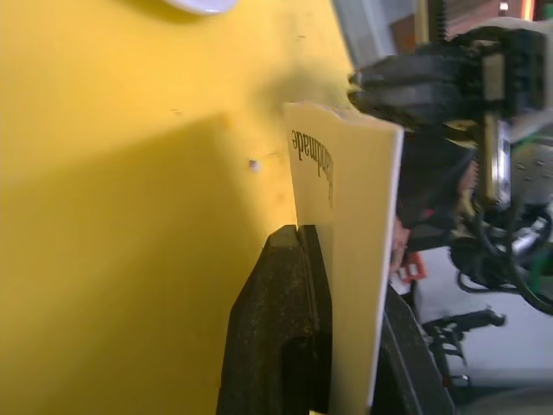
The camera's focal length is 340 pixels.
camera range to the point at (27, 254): 2.5 in
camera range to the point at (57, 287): 2.6 in
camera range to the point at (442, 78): 5.5 in
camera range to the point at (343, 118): 2.4 in
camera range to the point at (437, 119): 5.6 in
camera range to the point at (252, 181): 5.1 in
